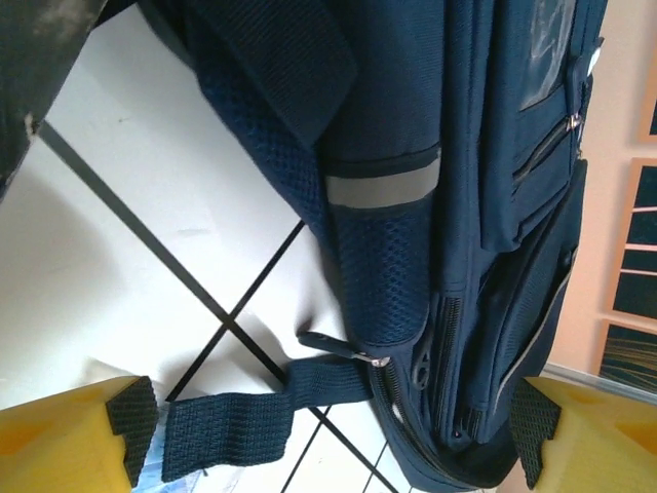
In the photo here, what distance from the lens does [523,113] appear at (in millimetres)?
171

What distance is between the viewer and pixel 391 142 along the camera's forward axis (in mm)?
128

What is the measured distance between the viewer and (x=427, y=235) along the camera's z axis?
0.169 meters

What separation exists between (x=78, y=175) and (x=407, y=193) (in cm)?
9.7

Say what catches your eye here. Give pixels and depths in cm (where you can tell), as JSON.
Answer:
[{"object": "loose webbing strap", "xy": [257, 422], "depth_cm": 14.5}, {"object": "mesh side pocket", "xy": [380, 277]}]

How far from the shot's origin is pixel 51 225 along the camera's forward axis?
10.2cm

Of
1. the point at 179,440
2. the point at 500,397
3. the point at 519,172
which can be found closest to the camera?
the point at 179,440

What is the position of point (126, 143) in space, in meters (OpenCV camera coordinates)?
(-0.056, -0.030, 0.113)

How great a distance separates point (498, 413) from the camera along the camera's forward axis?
27.7 cm

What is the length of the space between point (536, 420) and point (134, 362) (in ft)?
0.369

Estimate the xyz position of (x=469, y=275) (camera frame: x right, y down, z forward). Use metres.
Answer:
(0.067, 0.013, 0.190)

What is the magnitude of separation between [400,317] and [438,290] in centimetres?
3.8

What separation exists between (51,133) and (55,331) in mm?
51

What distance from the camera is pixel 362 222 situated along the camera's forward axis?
0.471 ft

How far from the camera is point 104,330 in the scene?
117 millimetres

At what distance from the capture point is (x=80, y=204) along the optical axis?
0.106 metres

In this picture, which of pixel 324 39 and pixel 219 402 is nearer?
pixel 324 39

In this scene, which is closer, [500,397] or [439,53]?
[439,53]
